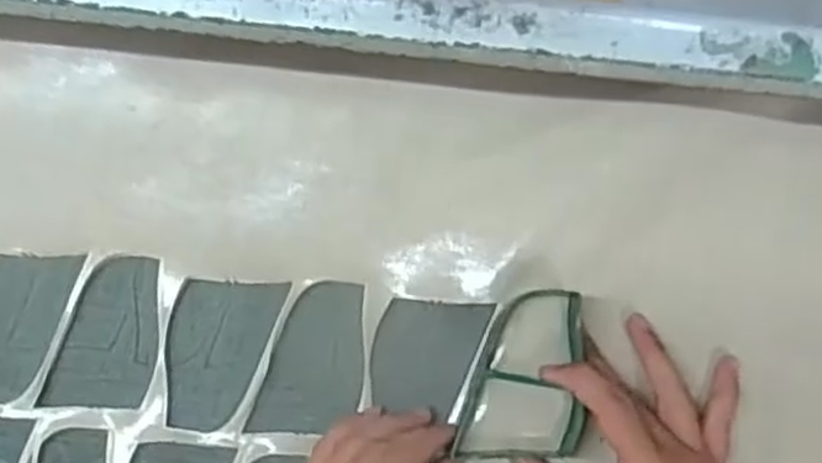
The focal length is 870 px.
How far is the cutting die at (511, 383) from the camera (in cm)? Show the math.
Edges: (536, 290), (536, 455)
Real size ≈ 9.1 cm
Apparent size = 455 − 290 = 165 px
Depth = focal length × real size ÷ apparent size = 870 × 9.1 ÷ 165 = 48.0 cm
